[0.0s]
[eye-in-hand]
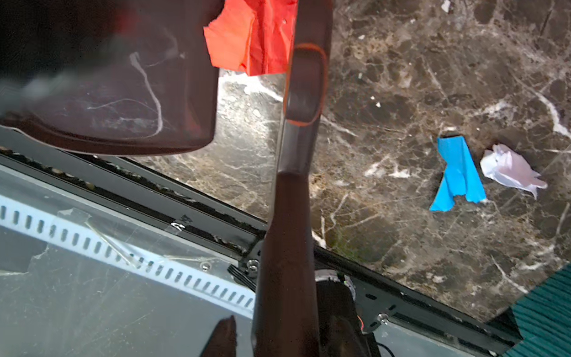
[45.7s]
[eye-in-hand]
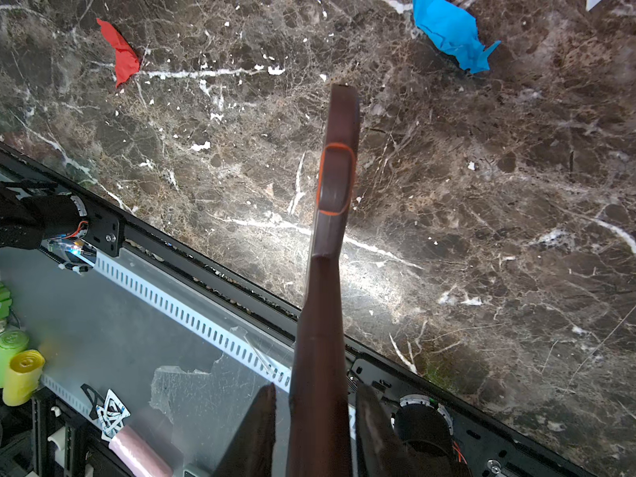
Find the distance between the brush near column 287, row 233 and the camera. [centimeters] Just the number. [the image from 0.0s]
11.8

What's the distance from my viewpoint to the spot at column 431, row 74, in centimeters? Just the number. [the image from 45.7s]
26.7

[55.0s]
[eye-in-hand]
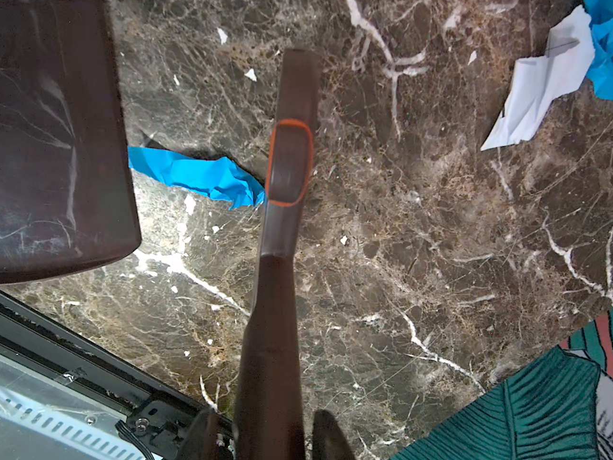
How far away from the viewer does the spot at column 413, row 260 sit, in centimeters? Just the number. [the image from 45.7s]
30.4

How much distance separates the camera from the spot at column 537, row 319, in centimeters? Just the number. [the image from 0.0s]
44.2

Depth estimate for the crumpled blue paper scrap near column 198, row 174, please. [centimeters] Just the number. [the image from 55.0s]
23.5

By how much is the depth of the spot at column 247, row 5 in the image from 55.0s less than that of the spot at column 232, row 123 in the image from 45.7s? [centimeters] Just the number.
13.2

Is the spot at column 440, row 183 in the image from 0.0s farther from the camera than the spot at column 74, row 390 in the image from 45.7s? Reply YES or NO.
NO.

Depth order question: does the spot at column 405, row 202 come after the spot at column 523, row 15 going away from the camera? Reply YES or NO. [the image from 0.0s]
YES.

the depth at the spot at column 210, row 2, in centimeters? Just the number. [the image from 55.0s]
20.0

